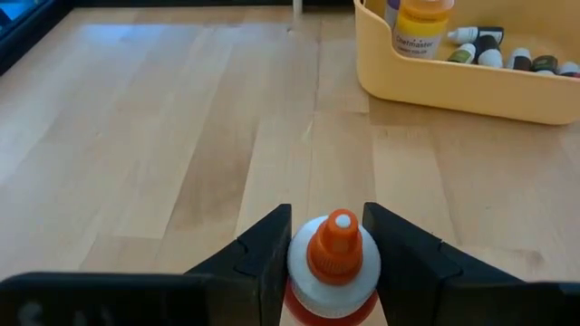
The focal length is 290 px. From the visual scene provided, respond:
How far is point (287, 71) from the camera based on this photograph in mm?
288

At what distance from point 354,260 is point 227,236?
0.130 metres

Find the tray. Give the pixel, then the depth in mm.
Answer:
[453, 91], 220 mm

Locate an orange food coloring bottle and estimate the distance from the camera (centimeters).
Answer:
(332, 263), 7.5 centimeters

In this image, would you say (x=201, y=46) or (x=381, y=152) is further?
(x=201, y=46)

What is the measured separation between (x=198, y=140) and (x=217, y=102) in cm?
4.6

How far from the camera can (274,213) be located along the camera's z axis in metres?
0.096

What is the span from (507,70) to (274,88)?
0.180 meters

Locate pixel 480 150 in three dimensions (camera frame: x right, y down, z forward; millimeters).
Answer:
(143, -11, 221)

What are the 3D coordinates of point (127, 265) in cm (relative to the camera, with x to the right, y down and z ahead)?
(-10.3, 6.3, 18.2)

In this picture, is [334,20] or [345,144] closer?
[345,144]

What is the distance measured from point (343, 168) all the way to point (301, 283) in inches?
5.73

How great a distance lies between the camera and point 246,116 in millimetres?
254

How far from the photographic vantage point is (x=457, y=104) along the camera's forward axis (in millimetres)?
229

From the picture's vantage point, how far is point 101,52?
322 millimetres

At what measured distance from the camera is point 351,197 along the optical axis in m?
0.203

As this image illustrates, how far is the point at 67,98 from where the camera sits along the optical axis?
0.279m

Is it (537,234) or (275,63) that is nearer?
(537,234)

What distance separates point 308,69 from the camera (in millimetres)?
287
